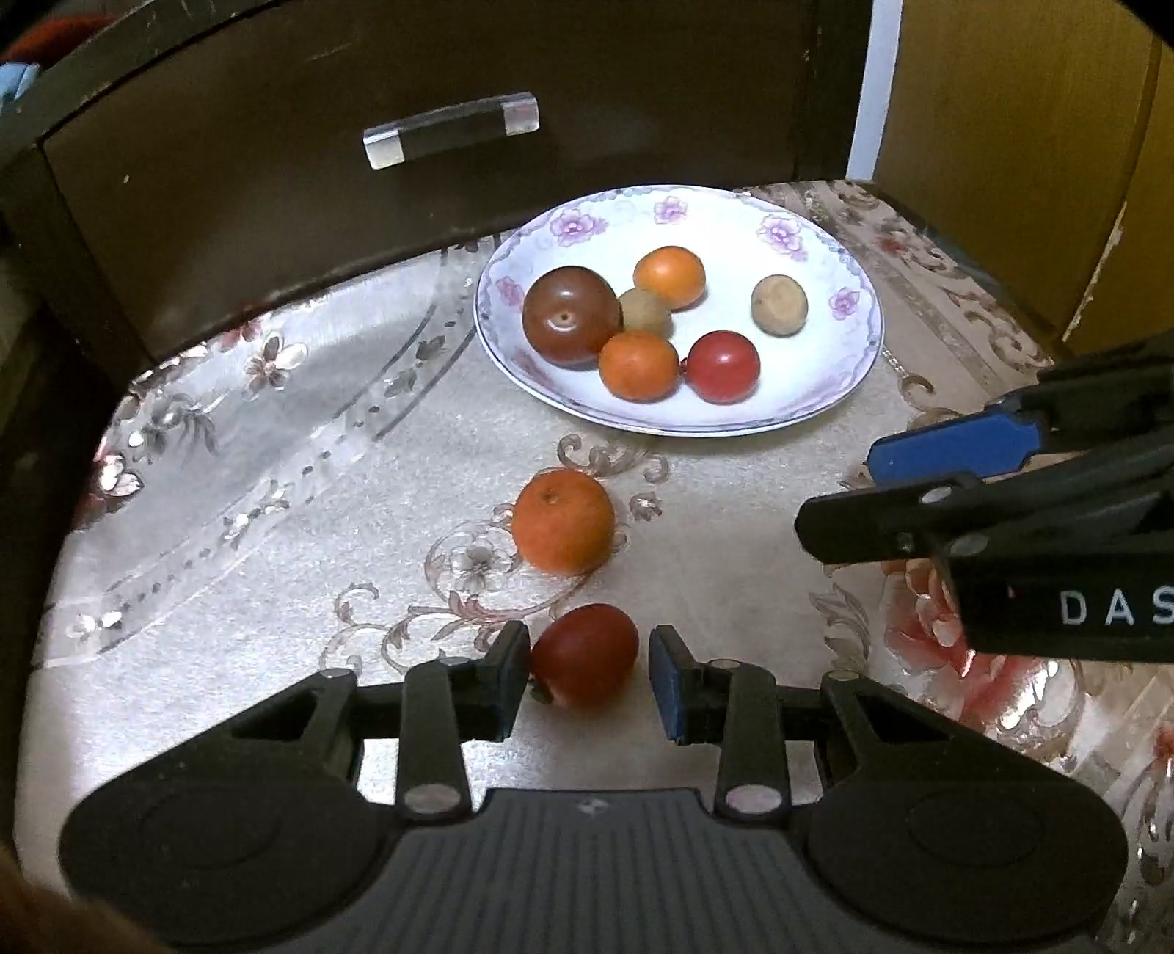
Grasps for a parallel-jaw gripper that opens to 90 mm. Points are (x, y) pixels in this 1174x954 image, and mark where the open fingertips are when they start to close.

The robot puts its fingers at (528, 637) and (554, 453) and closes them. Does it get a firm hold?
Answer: No

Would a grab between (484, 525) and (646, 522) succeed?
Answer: Yes

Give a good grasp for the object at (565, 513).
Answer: [[485, 547], [643, 529]]

